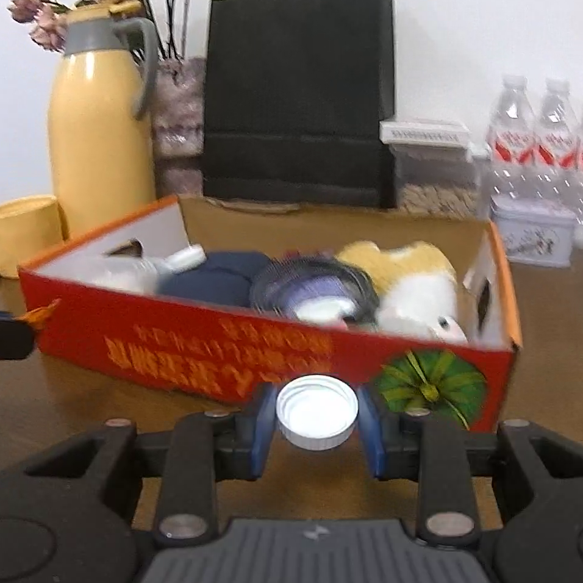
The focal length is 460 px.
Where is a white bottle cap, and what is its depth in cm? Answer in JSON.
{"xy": [189, 258], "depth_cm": 34.3}
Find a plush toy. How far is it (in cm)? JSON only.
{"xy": [413, 277], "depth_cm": 31.8}
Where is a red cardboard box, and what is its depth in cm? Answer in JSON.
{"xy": [152, 341], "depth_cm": 25.3}
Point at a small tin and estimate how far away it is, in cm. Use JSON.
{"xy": [535, 228], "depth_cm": 48.5}
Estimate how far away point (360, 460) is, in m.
0.223
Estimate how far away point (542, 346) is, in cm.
32.5
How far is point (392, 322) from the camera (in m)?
0.263
